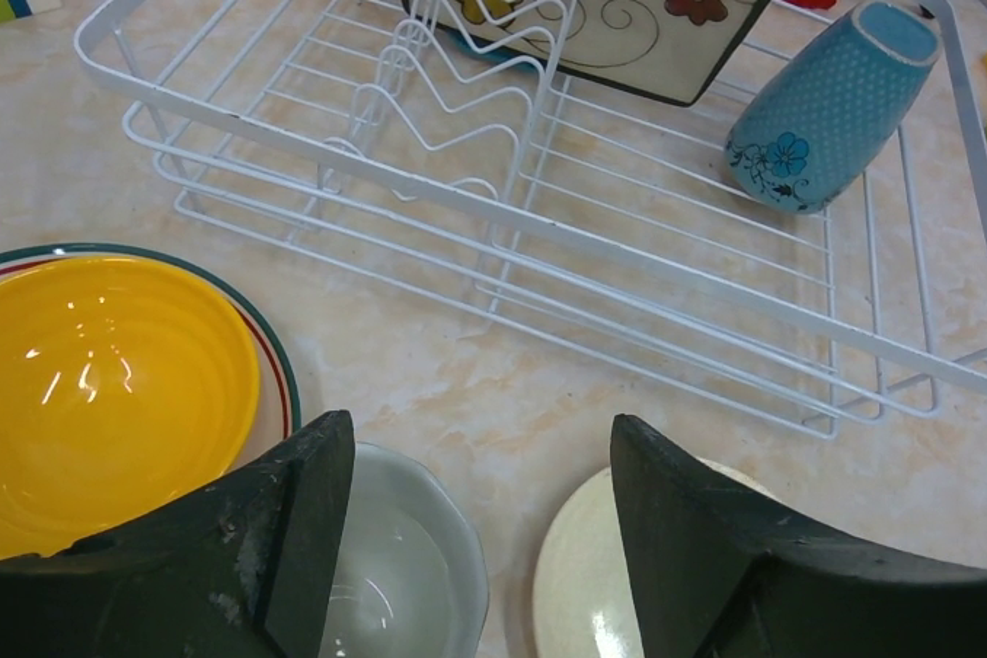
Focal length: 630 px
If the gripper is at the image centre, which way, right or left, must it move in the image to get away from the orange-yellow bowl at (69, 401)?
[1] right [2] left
[1]
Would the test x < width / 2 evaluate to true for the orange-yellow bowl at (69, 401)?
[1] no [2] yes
[2]
